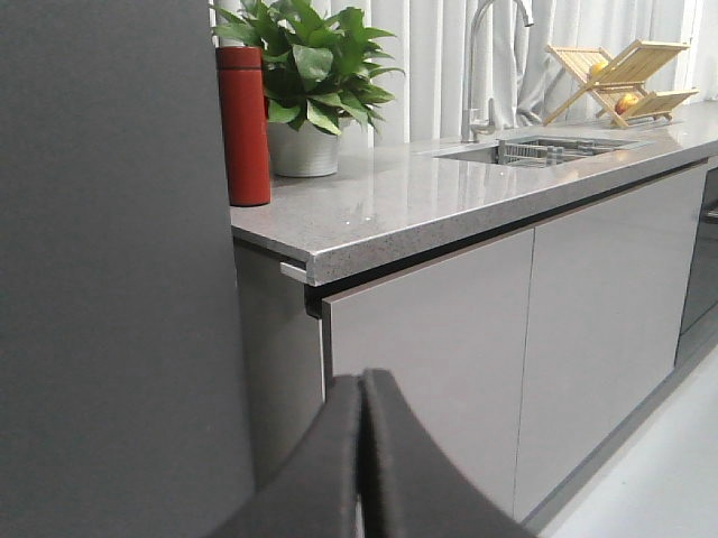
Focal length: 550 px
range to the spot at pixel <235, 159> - 86 centimetres
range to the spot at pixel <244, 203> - 89 centimetres
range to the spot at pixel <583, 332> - 127 centimetres
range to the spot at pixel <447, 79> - 180 centimetres
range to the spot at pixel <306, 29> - 105 centimetres
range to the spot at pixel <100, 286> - 50 centimetres
